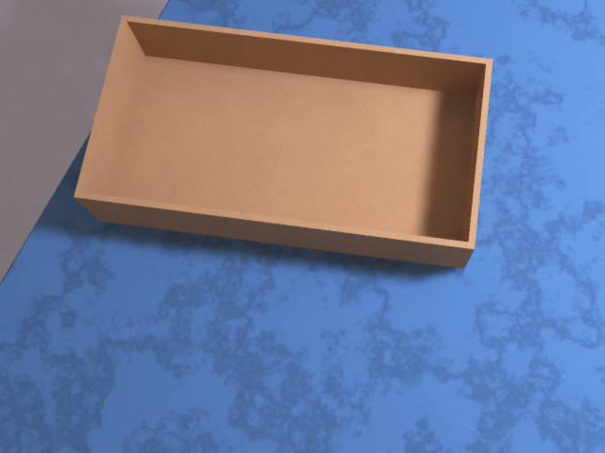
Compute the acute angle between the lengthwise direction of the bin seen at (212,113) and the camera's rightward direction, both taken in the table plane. approx. 9 degrees
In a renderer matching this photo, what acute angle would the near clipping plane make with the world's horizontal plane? approx. 18 degrees
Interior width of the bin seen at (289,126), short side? approx. 14.4 centimeters
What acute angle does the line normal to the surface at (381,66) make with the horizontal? approx. 0 degrees
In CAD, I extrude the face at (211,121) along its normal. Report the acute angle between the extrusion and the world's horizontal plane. approx. 90 degrees
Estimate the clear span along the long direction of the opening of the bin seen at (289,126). approx. 28.4 centimeters
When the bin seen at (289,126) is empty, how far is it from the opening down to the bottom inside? approx. 5.3 centimeters
